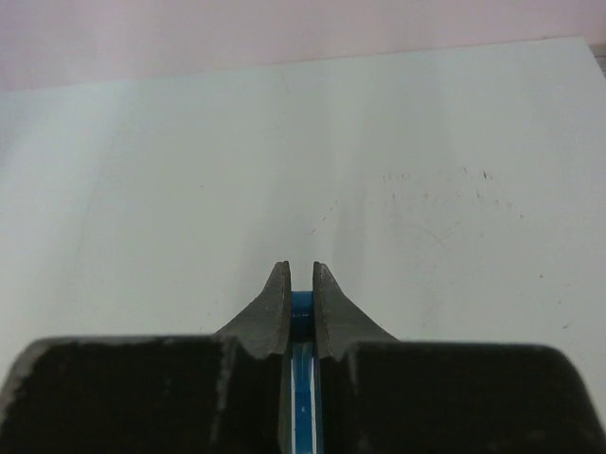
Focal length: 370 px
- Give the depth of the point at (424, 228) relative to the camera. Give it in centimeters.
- 39.7 cm
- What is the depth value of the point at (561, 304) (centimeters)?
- 33.7 cm
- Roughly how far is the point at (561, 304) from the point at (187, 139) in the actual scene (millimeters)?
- 489 mm
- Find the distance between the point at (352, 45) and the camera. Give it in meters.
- 0.552 m
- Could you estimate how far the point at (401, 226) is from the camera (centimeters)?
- 40.2 cm
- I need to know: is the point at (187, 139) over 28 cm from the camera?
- yes
